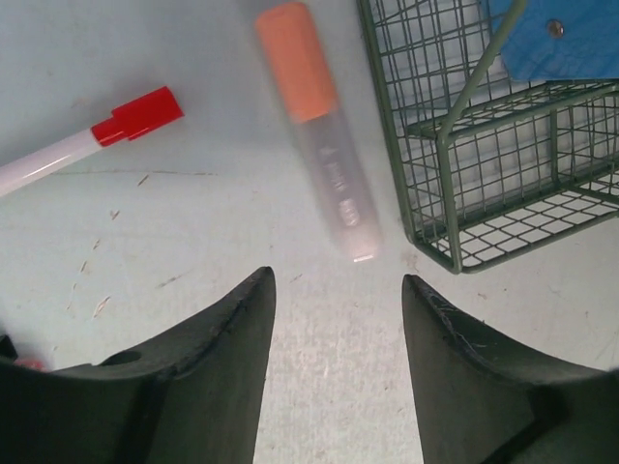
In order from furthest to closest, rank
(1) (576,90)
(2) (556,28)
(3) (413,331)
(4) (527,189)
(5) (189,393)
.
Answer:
(4) (527,189)
(1) (576,90)
(2) (556,28)
(3) (413,331)
(5) (189,393)

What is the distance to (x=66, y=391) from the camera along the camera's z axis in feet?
0.14

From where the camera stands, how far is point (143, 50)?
0.560 feet

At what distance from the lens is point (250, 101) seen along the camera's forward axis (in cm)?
18.4

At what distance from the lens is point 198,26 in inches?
6.80

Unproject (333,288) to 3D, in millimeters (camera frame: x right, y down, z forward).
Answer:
(13, 30, 217)

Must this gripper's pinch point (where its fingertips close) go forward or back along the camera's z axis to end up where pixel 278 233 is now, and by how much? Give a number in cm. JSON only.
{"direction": "forward", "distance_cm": 5.4}

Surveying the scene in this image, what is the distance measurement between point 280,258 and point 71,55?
0.12m

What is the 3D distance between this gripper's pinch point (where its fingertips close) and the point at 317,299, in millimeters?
70

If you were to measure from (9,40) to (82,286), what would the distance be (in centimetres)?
9.9

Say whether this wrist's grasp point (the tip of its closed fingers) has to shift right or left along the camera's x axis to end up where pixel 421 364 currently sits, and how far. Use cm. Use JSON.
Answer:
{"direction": "right", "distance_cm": 2.1}

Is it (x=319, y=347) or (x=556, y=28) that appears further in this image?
(x=319, y=347)

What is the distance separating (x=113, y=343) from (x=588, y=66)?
0.24 meters

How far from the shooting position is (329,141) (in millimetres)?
197

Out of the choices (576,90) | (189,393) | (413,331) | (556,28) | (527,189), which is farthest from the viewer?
(527,189)

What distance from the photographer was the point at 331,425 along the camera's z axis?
0.24 metres

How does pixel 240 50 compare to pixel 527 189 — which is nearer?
pixel 240 50

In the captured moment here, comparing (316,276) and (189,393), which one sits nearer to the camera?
(189,393)

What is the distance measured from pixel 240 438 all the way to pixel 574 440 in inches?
3.05

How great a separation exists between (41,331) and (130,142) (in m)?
0.09

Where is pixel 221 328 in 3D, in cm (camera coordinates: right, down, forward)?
(-2.0, 2.2, 9.5)

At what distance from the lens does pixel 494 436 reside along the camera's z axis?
0.194ft

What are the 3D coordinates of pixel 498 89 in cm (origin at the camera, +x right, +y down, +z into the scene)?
(9.8, -7.4, 20.7)

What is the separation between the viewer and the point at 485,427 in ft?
0.20

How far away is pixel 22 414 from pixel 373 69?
0.605 feet

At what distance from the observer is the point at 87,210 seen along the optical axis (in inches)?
7.14

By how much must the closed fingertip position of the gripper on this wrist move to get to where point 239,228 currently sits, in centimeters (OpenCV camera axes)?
(-4.2, -2.0, 4.9)
